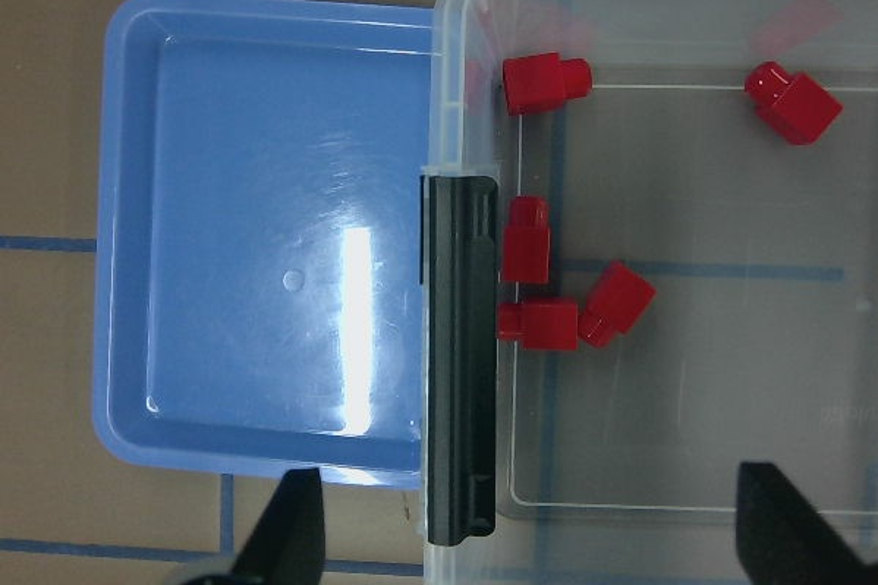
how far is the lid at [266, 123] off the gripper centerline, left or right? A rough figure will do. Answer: I'd say 162 millimetres to the left.
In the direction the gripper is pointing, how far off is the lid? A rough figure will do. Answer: Around 333 millimetres to go.
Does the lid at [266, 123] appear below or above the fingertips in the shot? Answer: In the shot, the lid at [266, 123] is above the fingertips.
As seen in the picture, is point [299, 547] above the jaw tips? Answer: No.
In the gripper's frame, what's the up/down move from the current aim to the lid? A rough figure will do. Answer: Jog 100 millimetres up.
